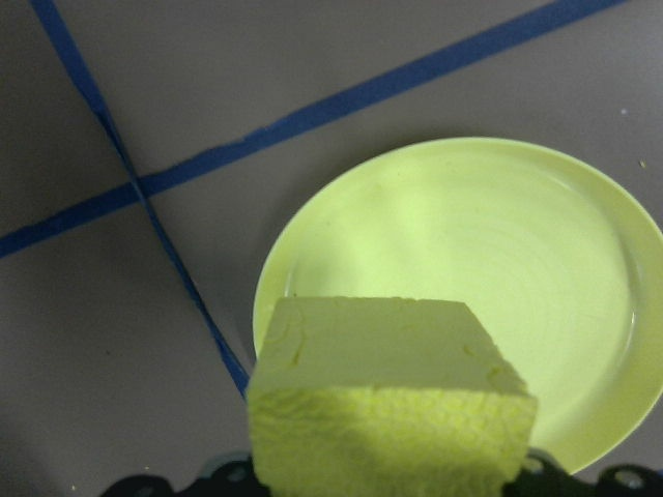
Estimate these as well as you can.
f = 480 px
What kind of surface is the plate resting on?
A flat grey surface

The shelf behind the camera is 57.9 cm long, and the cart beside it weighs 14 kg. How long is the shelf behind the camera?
The shelf behind the camera is 57.9 cm long.

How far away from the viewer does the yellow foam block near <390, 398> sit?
about 9.6 centimeters

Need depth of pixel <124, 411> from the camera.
about 29.7 centimeters

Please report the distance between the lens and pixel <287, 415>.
about 9.6 centimeters

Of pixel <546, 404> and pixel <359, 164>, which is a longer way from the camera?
pixel <546, 404>

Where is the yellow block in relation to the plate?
The yellow block is in front of the plate, covering part of its near edge from view.

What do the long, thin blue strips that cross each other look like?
Blue tape

